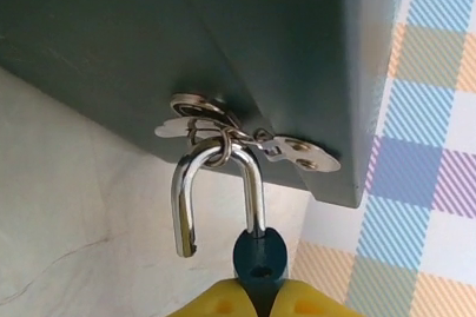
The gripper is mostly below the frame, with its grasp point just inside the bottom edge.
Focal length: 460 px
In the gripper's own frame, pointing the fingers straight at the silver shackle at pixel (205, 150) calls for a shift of 1.2 centimeters to the left and 3.0 centimeters up.
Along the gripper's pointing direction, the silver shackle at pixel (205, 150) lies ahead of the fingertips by 1.3 centimeters.
